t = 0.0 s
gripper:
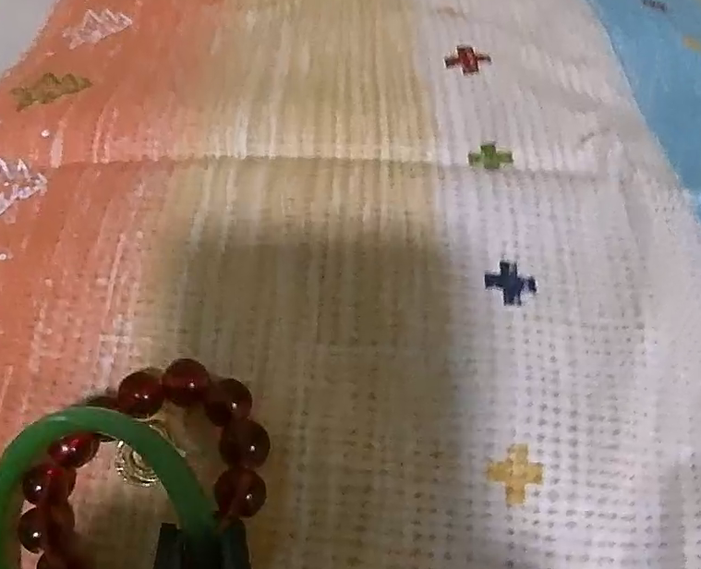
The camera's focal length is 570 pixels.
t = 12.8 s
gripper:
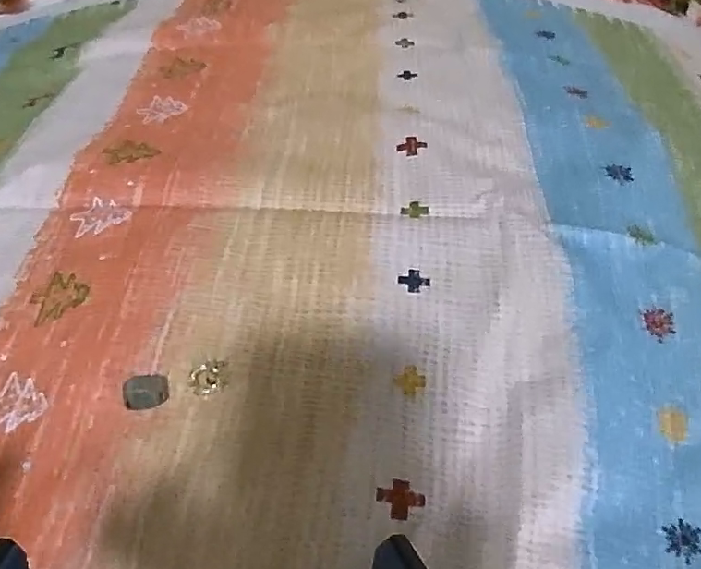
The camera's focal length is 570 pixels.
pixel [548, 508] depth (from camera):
0.212m.
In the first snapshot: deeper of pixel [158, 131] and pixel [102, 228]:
Pixel [158, 131].
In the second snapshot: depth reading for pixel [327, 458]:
0.228m.
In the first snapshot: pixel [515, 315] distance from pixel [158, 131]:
0.150m.
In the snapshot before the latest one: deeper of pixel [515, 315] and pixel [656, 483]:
Pixel [515, 315].
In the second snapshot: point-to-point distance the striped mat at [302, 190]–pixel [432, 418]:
0.164m.
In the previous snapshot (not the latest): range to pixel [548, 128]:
0.212m.
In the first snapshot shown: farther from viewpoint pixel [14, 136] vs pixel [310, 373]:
Pixel [14, 136].
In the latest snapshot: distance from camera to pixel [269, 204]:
0.333m.
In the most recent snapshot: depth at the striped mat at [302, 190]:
0.341m.
